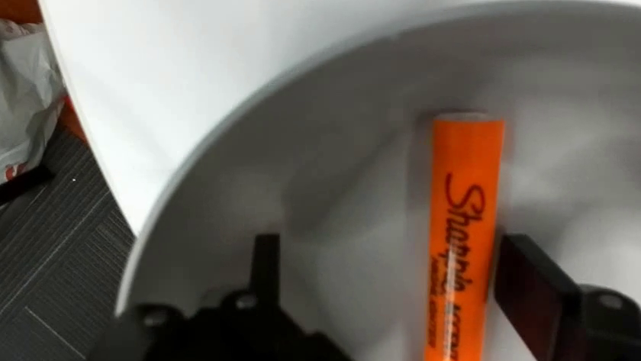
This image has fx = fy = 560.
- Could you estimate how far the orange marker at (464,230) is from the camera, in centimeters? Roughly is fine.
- Around 16 cm
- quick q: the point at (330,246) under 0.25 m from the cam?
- Yep
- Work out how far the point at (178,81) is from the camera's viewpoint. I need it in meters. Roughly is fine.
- Around 0.17 m
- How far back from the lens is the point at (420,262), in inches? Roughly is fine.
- Around 7 in
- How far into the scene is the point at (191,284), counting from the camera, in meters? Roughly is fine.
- Around 0.13 m
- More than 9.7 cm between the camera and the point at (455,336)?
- Yep
